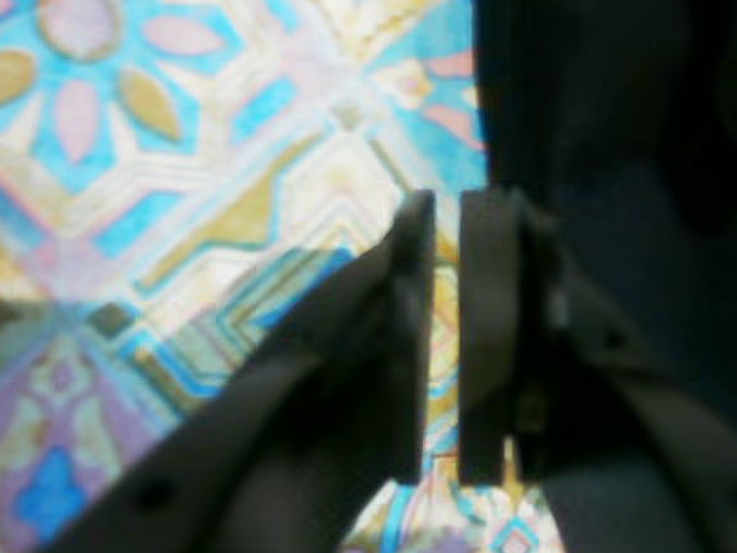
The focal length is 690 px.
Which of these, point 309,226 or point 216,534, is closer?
point 216,534

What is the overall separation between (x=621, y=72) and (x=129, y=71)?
127mm

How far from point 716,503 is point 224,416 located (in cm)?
5.0

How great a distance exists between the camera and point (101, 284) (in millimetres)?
171

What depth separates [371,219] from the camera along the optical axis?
0.608ft

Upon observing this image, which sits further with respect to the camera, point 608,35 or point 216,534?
point 608,35

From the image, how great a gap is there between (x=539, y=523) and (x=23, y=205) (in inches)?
6.39

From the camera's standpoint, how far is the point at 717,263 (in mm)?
204

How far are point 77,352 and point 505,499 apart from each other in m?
0.122

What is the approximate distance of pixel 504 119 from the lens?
188mm

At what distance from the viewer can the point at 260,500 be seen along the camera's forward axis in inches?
2.77

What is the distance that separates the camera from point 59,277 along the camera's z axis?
0.168 meters

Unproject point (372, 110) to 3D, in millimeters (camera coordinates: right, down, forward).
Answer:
(2, -44, 184)

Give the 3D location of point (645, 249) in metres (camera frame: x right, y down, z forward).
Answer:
(0.084, -0.008, 0.198)

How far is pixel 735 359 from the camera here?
0.209m

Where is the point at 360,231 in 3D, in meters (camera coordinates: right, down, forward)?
(-0.001, -0.012, 0.185)

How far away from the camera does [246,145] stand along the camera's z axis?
177 millimetres

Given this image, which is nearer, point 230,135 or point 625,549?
point 625,549

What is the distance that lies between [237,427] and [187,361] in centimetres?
10.7

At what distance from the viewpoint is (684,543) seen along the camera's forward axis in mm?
58

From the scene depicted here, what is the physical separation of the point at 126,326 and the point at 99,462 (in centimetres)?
3.3
